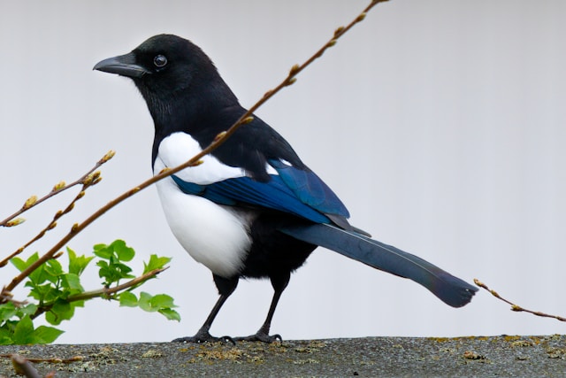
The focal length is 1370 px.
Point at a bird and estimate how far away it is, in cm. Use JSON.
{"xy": [247, 188], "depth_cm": 121.6}
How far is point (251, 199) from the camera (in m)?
1.209
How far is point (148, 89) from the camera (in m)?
1.382
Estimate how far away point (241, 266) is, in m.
1.241
